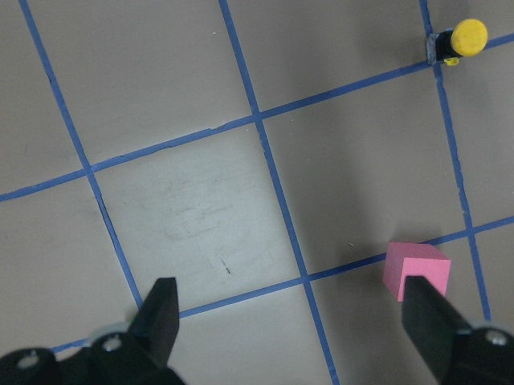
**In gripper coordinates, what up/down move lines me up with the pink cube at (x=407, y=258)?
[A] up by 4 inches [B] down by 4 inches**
[B] down by 4 inches

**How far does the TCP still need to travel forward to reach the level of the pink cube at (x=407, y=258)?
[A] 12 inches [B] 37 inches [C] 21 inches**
[A] 12 inches

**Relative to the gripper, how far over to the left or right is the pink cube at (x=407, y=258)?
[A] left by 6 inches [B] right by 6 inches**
[B] right by 6 inches

